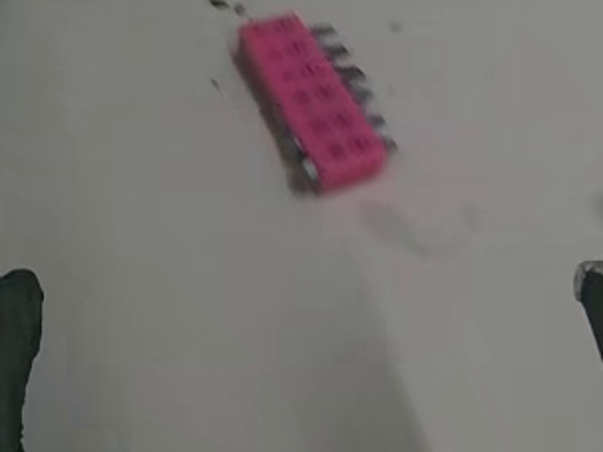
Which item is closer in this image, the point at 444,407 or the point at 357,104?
the point at 444,407

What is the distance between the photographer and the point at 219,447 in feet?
0.45

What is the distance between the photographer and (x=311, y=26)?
0.650 ft

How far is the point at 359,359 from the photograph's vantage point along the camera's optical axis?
0.15 metres

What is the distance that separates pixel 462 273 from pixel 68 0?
11.9 cm

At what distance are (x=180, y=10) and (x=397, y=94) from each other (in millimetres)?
60

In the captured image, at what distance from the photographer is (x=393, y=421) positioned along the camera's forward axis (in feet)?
0.48

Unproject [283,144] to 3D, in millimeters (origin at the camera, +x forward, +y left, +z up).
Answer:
(181, 4, 19)

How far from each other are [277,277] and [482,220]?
0.05 m

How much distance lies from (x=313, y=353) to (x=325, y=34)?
8.6cm

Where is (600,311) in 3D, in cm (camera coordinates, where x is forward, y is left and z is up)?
(9.8, -3.7, -1.0)

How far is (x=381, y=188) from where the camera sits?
0.584 ft

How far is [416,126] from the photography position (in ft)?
0.62

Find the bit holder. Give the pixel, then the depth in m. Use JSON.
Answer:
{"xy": [313, 104], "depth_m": 0.179}

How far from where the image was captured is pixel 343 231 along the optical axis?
17.0 centimetres

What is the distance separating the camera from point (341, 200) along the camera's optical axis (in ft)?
0.57
